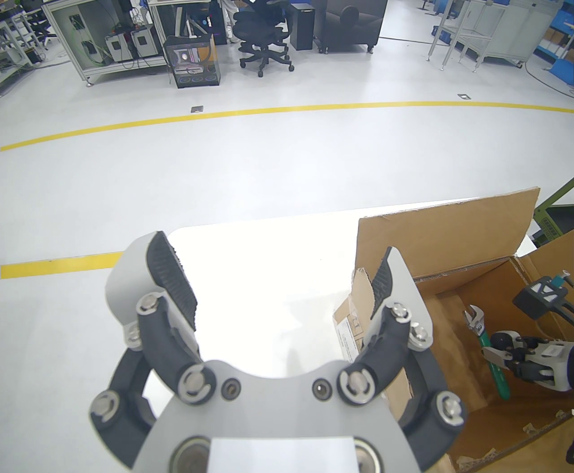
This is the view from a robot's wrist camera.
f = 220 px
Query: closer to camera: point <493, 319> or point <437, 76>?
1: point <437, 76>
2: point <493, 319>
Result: 2: point <493, 319>
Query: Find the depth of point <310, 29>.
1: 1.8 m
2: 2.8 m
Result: 2: 2.8 m
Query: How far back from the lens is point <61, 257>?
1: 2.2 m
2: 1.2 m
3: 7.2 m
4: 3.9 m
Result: 2: 1.2 m
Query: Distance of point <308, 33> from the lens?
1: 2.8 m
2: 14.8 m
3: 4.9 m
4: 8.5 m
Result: 1: 2.8 m
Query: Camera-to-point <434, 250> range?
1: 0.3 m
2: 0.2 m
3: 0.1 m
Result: 1: 0.3 m
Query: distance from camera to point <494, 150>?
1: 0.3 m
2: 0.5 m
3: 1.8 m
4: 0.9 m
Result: 3: 1.8 m
